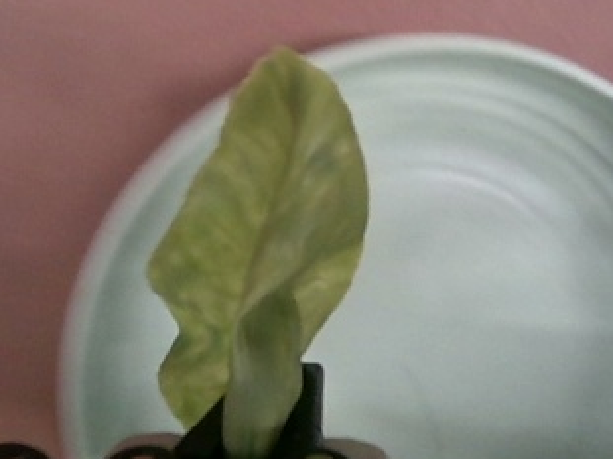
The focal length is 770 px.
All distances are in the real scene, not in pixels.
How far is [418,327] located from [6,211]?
0.118 metres

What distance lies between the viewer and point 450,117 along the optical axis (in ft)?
0.677

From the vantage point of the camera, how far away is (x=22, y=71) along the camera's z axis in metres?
0.196

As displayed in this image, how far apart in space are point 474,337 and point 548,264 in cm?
3.0

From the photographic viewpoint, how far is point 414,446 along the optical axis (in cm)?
22.9

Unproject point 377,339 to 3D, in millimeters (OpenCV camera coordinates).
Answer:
(20, 31, 221)

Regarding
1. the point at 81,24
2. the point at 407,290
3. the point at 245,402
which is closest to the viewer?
the point at 245,402

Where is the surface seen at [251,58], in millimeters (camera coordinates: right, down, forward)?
(-15, -46, 203)

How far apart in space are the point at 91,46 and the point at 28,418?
0.343 ft

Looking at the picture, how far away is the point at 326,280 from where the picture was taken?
142mm

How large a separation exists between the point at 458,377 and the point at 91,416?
102mm

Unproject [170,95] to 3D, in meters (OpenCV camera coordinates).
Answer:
(-0.036, -0.036, 0.203)

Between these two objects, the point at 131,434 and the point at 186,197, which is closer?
the point at 186,197

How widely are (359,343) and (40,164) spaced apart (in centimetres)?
10.0

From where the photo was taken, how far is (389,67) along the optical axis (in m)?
0.196

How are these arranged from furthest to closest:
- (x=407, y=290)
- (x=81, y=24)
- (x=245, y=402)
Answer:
(x=407, y=290)
(x=81, y=24)
(x=245, y=402)

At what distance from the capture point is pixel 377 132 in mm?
205

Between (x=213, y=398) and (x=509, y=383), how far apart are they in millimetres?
116

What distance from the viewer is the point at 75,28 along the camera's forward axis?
7.67 inches

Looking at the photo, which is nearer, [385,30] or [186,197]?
[186,197]

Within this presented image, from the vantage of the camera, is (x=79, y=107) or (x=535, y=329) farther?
(x=535, y=329)

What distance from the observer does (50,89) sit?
198 millimetres

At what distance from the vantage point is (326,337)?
21.9 centimetres
